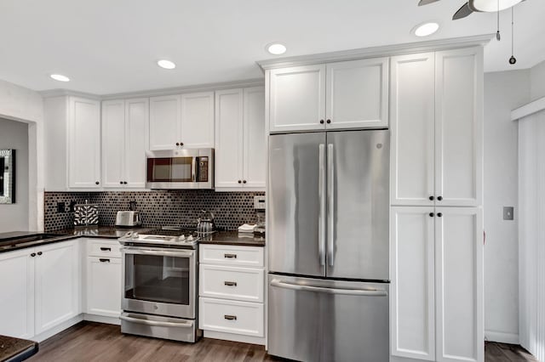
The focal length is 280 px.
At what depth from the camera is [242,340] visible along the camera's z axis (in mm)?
2537

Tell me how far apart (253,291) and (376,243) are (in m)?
1.13

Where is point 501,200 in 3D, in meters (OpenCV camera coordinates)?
(2.10, 0.18, 2.56)

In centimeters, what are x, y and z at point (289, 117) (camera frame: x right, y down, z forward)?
(14, -53, 234)

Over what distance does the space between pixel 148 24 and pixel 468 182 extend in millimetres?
2477

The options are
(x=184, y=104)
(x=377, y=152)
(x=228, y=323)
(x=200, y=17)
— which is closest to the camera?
(x=200, y=17)

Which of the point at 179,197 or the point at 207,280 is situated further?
the point at 179,197

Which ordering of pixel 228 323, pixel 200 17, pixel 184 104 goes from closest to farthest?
pixel 200 17
pixel 228 323
pixel 184 104

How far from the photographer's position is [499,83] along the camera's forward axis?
2.57 meters

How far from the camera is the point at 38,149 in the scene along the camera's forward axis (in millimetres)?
3131

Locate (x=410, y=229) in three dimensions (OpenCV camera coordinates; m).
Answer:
(1.05, 0.37, 2.12)

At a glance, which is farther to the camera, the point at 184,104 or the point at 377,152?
the point at 184,104

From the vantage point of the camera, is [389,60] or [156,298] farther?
[156,298]

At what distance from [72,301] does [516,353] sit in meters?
4.11

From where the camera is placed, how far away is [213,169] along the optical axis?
293 cm

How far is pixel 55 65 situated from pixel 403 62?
2.93 m

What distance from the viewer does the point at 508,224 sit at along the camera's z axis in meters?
2.55

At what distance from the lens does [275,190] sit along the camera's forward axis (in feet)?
7.61

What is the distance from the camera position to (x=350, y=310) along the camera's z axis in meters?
2.13

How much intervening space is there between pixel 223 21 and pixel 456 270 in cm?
238

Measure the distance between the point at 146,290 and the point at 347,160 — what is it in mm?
2241

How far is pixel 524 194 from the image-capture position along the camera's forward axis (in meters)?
2.45

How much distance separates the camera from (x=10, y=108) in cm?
284
